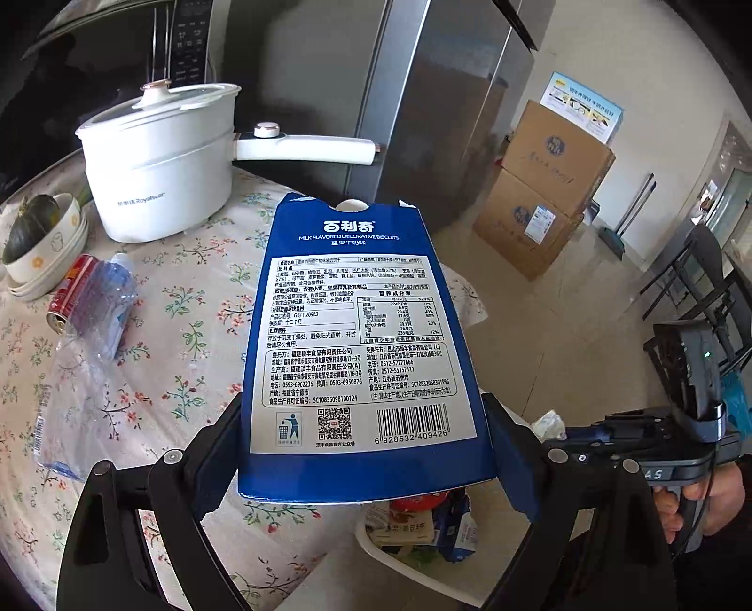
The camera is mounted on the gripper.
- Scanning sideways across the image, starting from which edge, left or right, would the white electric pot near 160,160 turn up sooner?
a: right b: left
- b
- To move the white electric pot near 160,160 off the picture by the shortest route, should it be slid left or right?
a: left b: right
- a
